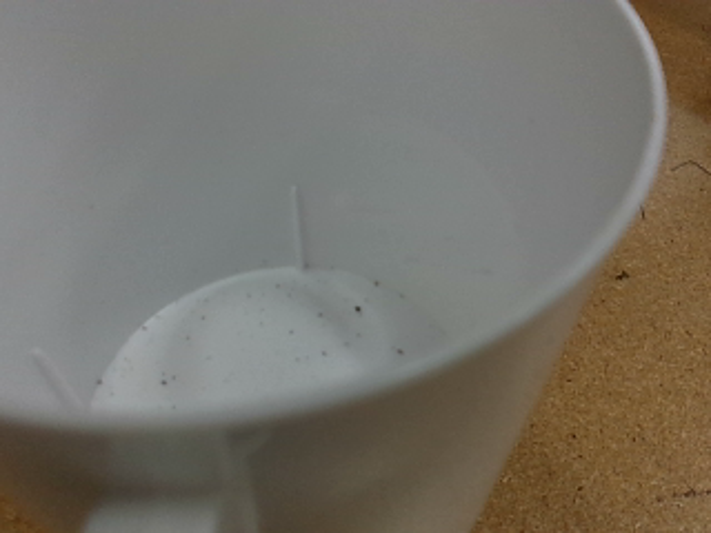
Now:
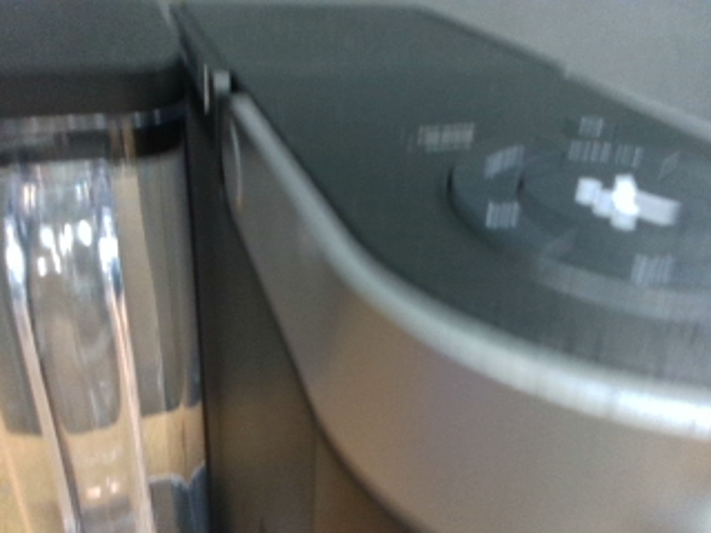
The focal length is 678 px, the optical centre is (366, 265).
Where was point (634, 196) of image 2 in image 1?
out of view
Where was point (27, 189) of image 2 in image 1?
out of view
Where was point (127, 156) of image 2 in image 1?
out of view
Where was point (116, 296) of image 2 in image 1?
out of view
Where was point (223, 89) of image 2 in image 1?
out of view
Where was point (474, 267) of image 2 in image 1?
out of view
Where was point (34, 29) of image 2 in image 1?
out of view
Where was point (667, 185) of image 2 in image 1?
out of view
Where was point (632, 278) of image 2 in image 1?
out of view
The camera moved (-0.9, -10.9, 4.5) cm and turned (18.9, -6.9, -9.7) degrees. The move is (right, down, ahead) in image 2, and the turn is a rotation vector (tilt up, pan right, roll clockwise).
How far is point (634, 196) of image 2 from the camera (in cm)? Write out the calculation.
In image 1: out of view, so can't triangulate
Depth by eye ≈ 12.9 cm
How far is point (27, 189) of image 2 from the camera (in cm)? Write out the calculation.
In image 1: out of view, so can't triangulate
Depth by eye ≈ 19.0 cm
